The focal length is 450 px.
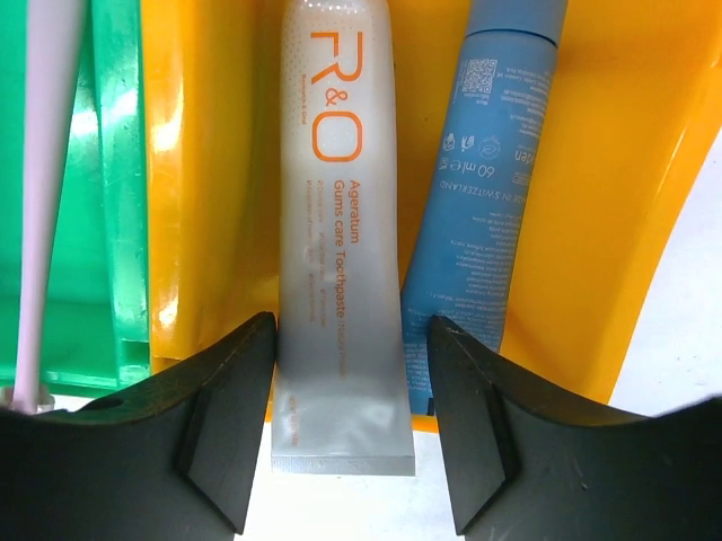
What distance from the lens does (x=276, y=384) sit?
13.7 centimetres

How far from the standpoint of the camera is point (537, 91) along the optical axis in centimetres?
12.6

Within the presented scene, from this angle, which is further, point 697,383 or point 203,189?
point 697,383

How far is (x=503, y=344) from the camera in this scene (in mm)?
152

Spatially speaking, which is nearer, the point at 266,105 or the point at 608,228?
the point at 608,228

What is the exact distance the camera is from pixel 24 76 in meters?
0.15

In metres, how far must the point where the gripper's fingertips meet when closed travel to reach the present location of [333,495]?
0.13

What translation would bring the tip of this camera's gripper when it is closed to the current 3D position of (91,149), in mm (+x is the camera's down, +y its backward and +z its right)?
(-63, -13, -96)

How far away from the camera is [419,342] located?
148mm

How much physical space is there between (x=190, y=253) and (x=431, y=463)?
18.6cm

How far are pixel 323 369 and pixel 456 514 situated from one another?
53 millimetres

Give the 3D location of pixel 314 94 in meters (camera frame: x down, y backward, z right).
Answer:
(-0.051, -0.129, -0.013)

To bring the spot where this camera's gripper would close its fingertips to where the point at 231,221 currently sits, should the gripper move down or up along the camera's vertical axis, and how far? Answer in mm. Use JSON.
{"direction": "up", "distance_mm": 32}

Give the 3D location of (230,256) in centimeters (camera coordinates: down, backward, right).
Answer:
(-0.4, -12.9, -3.7)

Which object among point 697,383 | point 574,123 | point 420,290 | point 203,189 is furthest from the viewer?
point 697,383

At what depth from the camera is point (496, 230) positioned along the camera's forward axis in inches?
5.30

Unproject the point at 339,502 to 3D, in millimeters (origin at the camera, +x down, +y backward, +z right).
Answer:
(126, -238, -11)

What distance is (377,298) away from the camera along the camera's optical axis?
135mm

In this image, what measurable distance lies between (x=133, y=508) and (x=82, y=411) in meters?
0.02

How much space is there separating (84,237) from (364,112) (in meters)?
0.12

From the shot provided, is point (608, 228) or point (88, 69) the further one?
point (88, 69)

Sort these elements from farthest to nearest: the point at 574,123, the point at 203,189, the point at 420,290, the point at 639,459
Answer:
the point at 420,290, the point at 574,123, the point at 203,189, the point at 639,459

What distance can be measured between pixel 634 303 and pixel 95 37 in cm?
13.1

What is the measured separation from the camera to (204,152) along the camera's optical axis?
0.305ft

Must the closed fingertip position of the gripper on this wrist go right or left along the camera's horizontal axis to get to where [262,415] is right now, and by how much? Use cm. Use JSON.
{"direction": "left", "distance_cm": 2.5}

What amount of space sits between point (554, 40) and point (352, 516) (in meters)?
0.24

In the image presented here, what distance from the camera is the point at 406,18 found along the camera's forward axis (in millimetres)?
147
